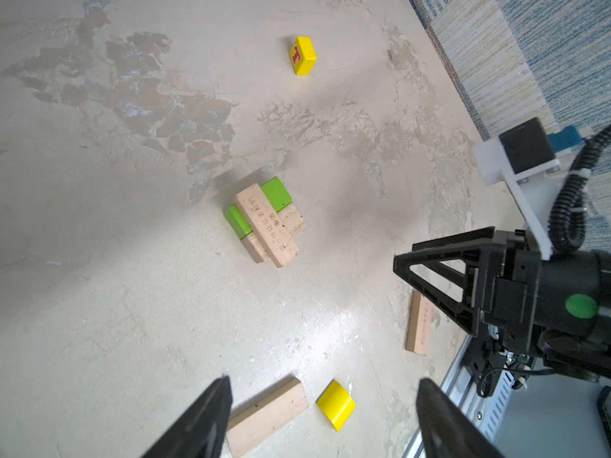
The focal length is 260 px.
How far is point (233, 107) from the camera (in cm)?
29.3
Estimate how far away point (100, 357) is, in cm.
20.2
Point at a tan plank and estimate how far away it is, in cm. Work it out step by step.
Pixel: (278, 407)
Opposite edges: (256, 403), (274, 431)
Size in the image = sqrt((274 - 256)**2 + (431 - 403)**2) = 33 px
Real size ~ 2.9 cm
Distance = focal length * real size / size in the image = 260 * 2.9 / 33 = 22.8 cm
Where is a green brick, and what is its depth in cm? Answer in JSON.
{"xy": [276, 193], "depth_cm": 26.6}
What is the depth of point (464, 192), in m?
0.476
